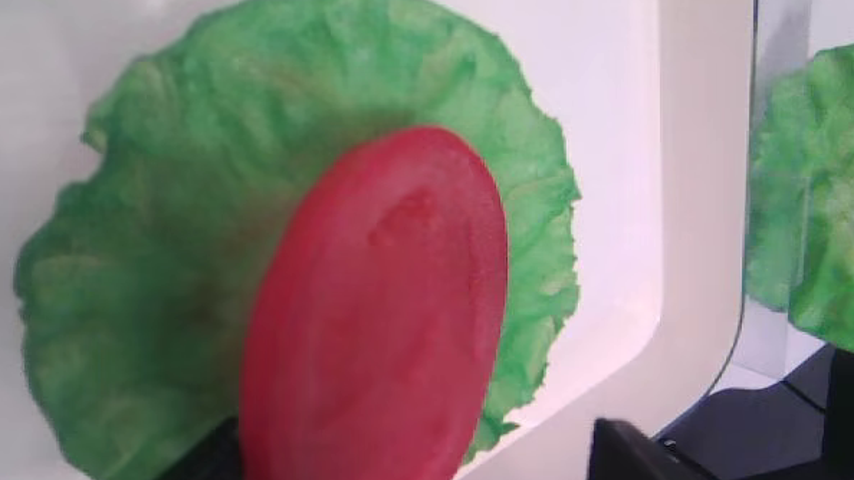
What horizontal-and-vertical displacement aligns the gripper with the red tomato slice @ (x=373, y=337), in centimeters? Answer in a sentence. For the TCP to aim directly at the red tomato slice @ (x=373, y=337), the required in-plane correction is 0.9 centimeters left and 2.0 centimeters up.
